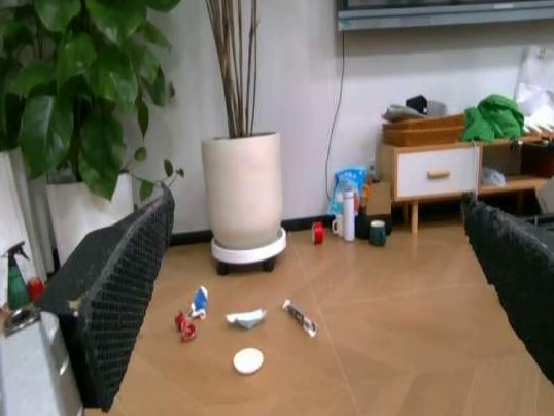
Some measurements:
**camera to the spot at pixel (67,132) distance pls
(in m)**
Roughly 1.31m.

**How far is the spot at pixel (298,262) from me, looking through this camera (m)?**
1.71m or so.

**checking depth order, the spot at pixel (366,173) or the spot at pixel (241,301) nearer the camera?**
The spot at pixel (241,301) is nearer the lens.

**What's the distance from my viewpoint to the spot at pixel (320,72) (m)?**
Approximately 2.01m.

